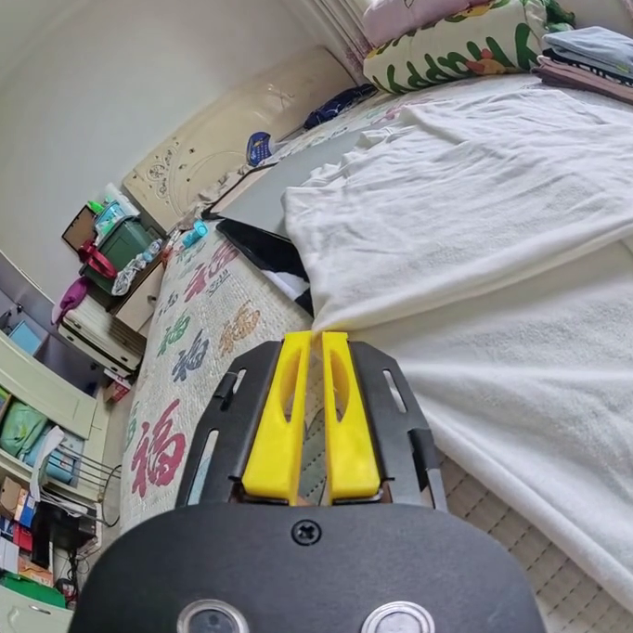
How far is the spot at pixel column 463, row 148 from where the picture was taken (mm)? 403
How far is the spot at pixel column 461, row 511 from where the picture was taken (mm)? 146
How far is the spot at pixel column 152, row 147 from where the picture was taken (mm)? 2329
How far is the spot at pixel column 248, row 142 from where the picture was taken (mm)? 2673
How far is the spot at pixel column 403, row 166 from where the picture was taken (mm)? 480
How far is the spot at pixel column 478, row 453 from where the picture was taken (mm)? 151
